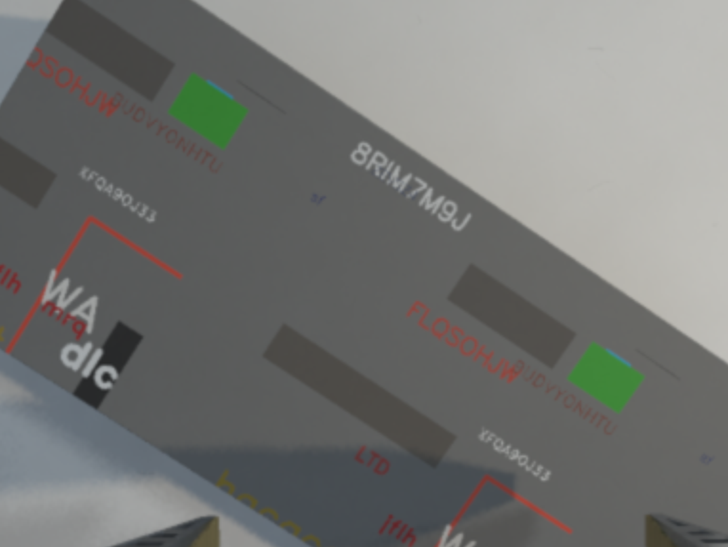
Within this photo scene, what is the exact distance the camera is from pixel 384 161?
158 millimetres

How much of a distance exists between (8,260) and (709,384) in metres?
0.21

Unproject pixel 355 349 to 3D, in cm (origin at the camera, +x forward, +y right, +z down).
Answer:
(16.2, -0.2, 2.3)

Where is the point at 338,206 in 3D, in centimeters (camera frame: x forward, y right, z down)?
(16.1, -0.7, -1.9)

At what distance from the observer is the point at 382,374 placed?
162 millimetres

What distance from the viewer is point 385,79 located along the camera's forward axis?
0.23 meters

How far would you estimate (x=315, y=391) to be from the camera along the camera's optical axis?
165 millimetres

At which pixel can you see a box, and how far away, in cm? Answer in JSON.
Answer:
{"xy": [338, 328], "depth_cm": 16.3}

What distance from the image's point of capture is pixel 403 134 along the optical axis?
234 millimetres

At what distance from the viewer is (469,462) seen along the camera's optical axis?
16.0cm

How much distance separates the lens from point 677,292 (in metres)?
0.22

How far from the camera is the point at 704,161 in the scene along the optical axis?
0.22 metres
